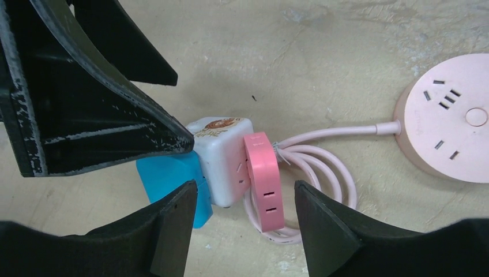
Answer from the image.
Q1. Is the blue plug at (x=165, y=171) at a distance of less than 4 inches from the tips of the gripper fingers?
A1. Yes.

